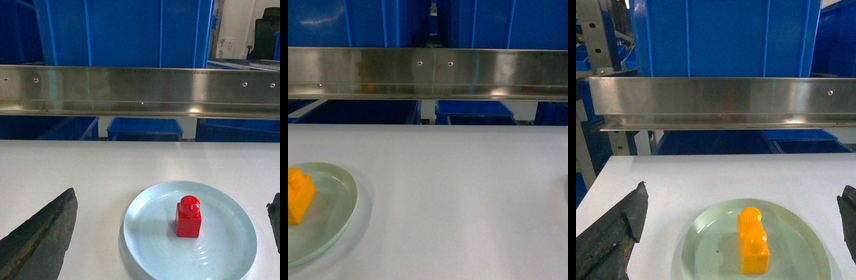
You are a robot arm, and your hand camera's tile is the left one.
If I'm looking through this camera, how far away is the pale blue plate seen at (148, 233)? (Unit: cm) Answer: Estimated at 32.8 centimetres.
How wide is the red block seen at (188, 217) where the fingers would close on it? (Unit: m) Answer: Something like 0.034 metres.
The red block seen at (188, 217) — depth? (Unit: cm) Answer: I'd estimate 31.1 centimetres.
